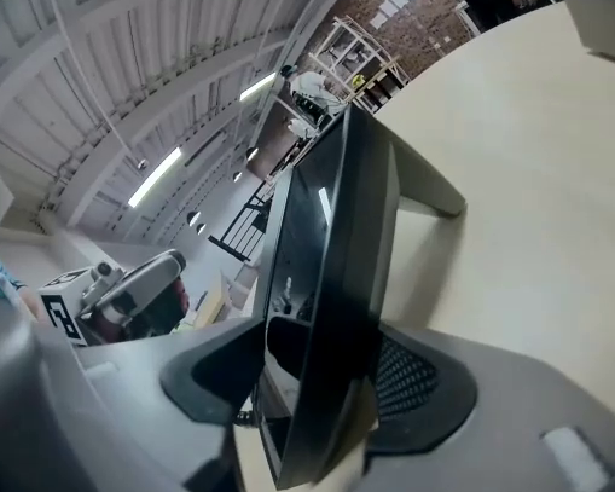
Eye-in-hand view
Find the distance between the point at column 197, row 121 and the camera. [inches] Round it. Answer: 121 inches
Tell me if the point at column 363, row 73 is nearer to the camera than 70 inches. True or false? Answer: false
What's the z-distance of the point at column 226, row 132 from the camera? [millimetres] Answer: 4267 millimetres
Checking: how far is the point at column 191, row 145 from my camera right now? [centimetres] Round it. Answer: 338 centimetres
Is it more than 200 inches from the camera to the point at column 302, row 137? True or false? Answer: false
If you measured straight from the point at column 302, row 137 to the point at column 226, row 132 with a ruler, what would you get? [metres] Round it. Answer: 2.32 metres
